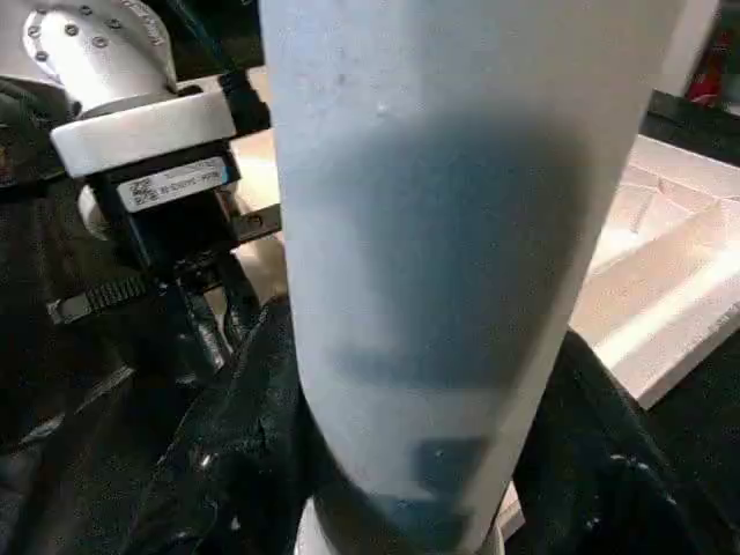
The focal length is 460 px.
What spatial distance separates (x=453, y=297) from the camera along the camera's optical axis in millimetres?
51

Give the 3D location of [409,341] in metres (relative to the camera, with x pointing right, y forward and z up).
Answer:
(0.005, 0.055, -0.007)

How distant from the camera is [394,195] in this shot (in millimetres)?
47

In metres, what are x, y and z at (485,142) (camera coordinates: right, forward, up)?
(0.011, 0.043, 0.013)

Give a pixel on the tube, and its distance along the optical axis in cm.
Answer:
(439, 256), 4.9 cm

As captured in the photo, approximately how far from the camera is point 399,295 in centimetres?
5.2

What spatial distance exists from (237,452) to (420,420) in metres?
0.024

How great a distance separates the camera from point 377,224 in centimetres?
4.9

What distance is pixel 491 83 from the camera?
0.040 metres

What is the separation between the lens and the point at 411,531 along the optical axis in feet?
0.247

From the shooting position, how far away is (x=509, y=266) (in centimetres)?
5.0

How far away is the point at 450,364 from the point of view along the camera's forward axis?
0.184ft

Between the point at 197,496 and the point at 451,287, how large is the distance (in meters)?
0.039
